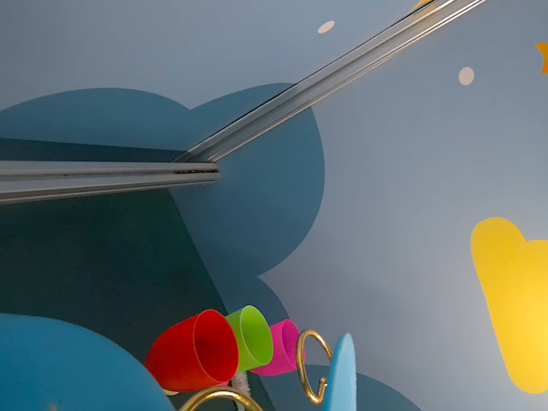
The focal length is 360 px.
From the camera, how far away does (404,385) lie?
71.9 centimetres

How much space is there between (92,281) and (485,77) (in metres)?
0.675

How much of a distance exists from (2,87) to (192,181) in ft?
1.221

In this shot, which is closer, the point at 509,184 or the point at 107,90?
the point at 107,90

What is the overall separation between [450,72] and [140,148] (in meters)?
0.533

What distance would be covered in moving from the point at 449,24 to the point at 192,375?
630 millimetres

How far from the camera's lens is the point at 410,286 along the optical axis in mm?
690

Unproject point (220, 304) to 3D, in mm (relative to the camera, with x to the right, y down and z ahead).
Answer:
(-108, 195, 734)

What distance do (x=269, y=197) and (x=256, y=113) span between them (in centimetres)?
15.2

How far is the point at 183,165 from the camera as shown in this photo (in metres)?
0.671

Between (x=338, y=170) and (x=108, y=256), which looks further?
(x=338, y=170)

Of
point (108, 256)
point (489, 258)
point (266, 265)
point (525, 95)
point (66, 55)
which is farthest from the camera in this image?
point (266, 265)

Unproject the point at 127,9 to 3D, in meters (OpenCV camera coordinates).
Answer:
(-0.104, -0.130, 0.303)

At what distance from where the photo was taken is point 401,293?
27.43 inches

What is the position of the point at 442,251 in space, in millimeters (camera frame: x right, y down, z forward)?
(330, 85, 663)

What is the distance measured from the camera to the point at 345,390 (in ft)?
0.351

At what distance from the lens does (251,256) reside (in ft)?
2.570

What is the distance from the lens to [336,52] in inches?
24.11

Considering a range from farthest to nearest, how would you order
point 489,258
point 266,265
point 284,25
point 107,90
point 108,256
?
point 266,265, point 489,258, point 108,256, point 284,25, point 107,90

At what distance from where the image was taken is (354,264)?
71.8 centimetres

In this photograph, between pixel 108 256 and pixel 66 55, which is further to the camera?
pixel 108 256

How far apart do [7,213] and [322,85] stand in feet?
1.627

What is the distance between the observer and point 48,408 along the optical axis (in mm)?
96
